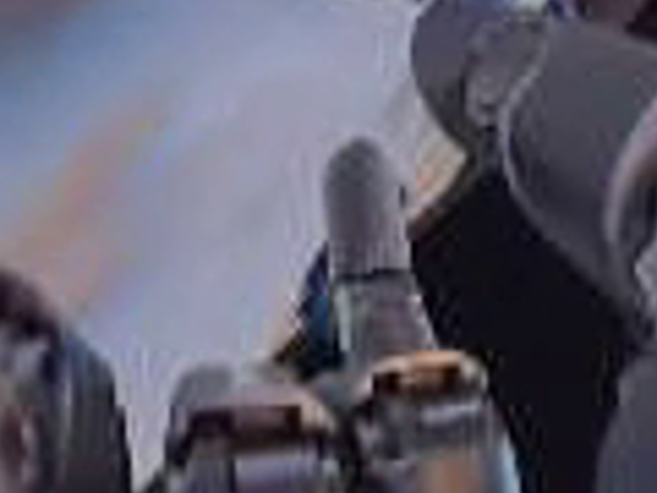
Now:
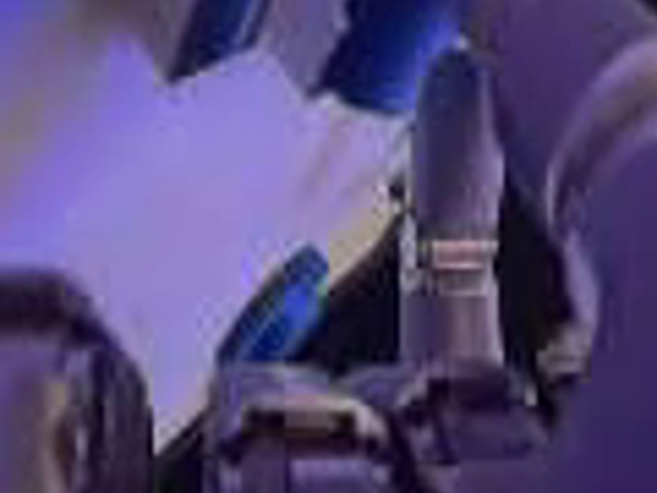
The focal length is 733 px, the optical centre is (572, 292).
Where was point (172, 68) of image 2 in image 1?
out of view
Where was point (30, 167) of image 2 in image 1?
[170, 53]
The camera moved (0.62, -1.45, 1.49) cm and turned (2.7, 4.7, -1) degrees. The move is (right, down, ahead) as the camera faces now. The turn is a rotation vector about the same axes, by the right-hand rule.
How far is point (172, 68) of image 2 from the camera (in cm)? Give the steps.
Same point in image 1: out of view, so can't triangulate
Depth by eye ≈ 10.1 cm
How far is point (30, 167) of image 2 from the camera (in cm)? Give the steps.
Same point in image 1: (170, 53)
Lens distortion: too large to triangulate
Depth by eye ≈ 10.1 cm
